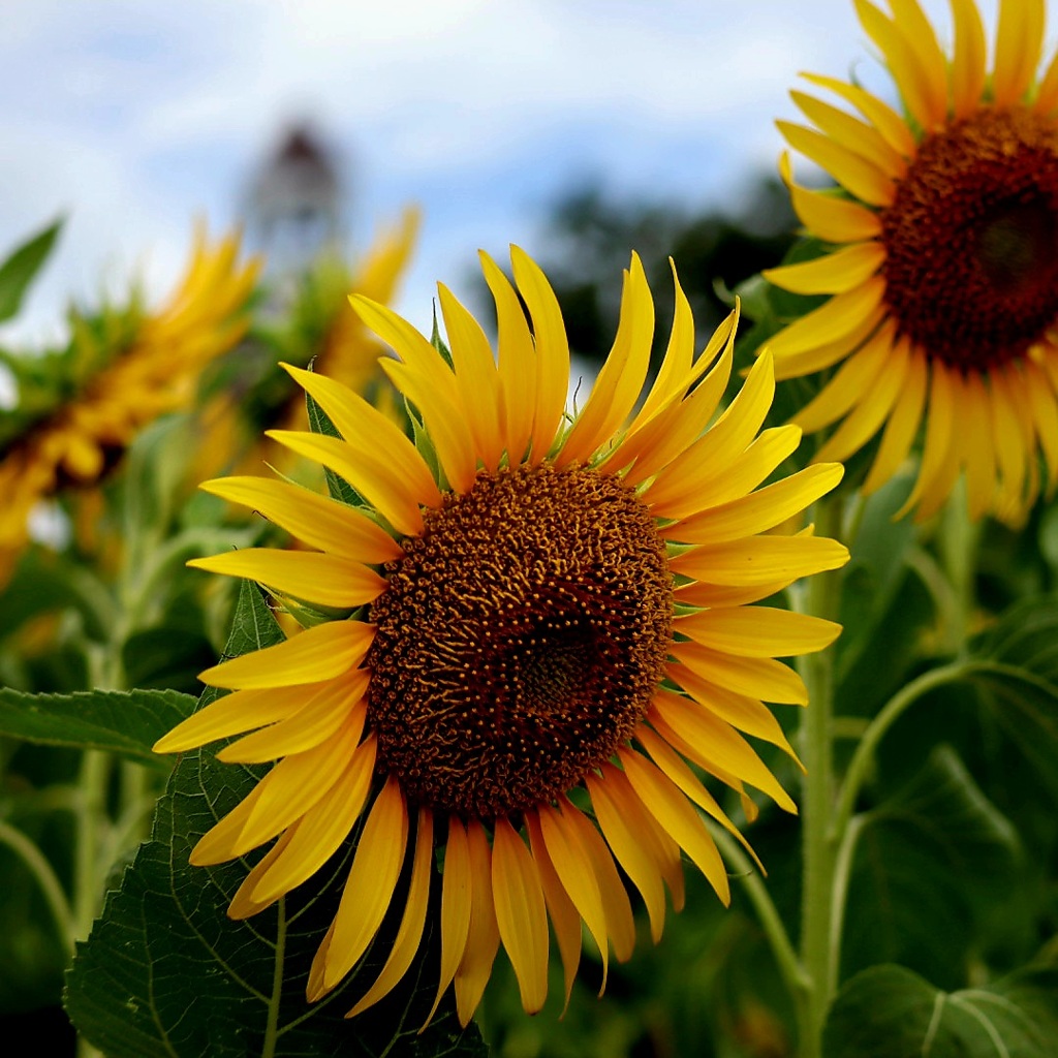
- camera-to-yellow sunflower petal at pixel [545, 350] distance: 0.517 m.
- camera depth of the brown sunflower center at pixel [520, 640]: 0.521 m.
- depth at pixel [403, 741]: 0.514 m.
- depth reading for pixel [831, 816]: 0.675 m.
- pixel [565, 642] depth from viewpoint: 0.529 m.
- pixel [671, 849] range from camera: 0.532 m.
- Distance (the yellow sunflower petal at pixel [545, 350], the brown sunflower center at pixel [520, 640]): 0.081 m.
